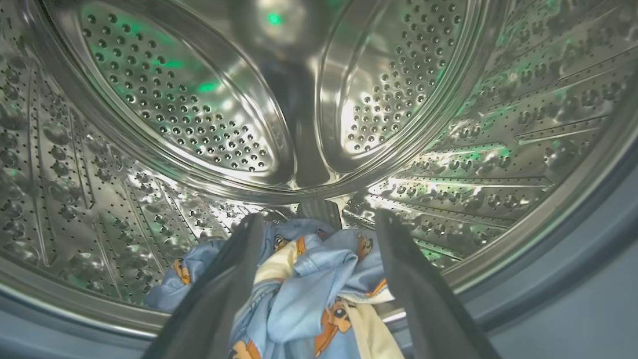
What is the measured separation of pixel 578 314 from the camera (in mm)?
127

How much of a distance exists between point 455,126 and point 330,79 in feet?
0.60

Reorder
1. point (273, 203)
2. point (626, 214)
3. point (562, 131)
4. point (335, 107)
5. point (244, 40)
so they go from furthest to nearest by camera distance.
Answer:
point (273, 203) → point (335, 107) → point (244, 40) → point (562, 131) → point (626, 214)

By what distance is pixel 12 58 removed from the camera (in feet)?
0.84

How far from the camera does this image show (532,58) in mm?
286

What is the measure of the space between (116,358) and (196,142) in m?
0.31

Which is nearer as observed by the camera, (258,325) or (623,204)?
(623,204)

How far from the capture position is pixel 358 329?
176 millimetres

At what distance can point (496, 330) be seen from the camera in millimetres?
155

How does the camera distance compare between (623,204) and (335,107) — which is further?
(335,107)

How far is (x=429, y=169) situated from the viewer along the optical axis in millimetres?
393

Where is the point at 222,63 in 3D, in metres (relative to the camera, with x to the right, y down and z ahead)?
(-0.116, -0.140, 0.340)

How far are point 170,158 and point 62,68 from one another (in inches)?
6.23

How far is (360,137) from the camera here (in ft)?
1.43

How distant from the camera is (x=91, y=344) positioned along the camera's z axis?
0.15 m

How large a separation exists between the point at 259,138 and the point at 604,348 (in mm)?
389

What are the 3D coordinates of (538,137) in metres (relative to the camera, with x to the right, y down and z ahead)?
(0.218, -0.042, 0.273)

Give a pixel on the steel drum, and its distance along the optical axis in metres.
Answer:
(188,109), 0.383 metres
